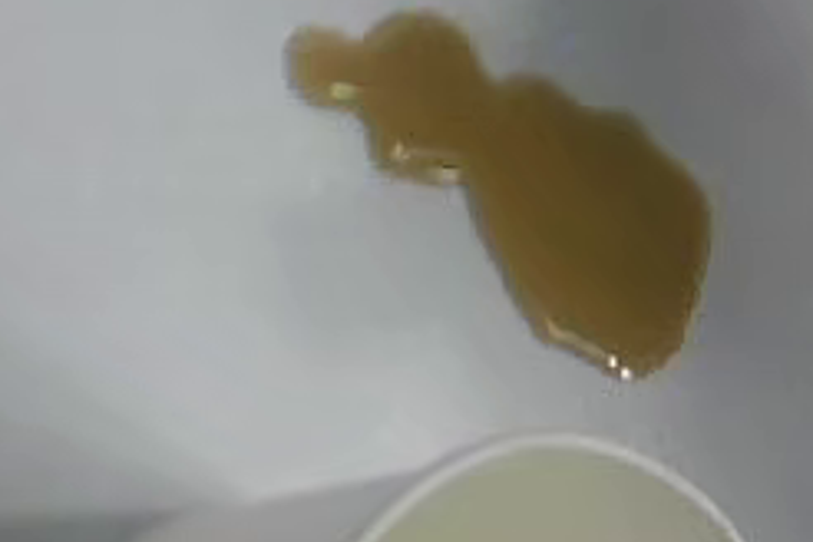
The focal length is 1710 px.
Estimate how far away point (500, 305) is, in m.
0.270
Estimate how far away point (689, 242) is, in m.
0.293
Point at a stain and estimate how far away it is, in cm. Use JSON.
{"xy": [589, 216], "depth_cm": 28.1}
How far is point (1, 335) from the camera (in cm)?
22.2
